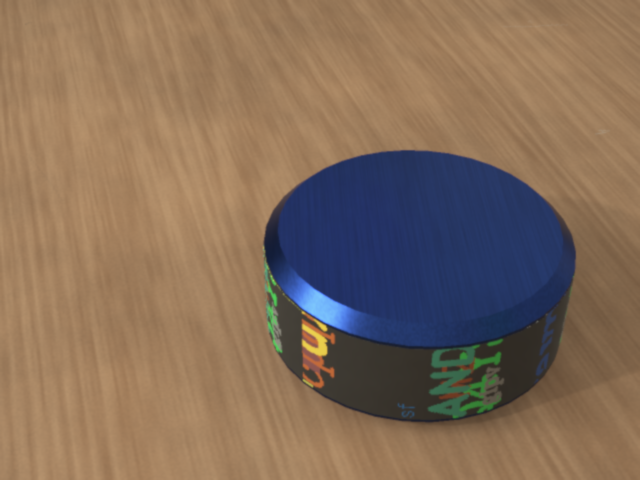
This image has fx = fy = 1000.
Q1. Could you tell me how far apart the can near (417, 284) and pixel (394, 398) really are? [cm]
A1. 2.9 centimetres.

Q2. How far away does the can near (417, 284) sit from the point where this was shot?
[A] 25.4 centimetres
[B] 16.0 centimetres
A2. A

Q3. Is pixel (515, 338) farther from the camera than pixel (386, 163), or is it the other way around?
[A] pixel (515, 338)
[B] pixel (386, 163)
A3. B

Q4. Based on this photo, what's the distance between pixel (489, 216) and pixel (479, 401)?
[A] 1.3 centimetres
[B] 2.6 centimetres
[C] 5.2 centimetres
[D] 10.3 centimetres
A4. C

Q5. Determine whether pixel (417, 412) is located at a distance greater than 11 centimetres from the camera.
[A] No
[B] Yes
A5. B

Q6. is pixel (489, 216) closer than 65 centimetres to the camera
[A] No
[B] Yes
A6. B

Q7. What's the camera depth reading for pixel (174, 408)?
[A] 26.8 centimetres
[B] 17.0 centimetres
A7. A

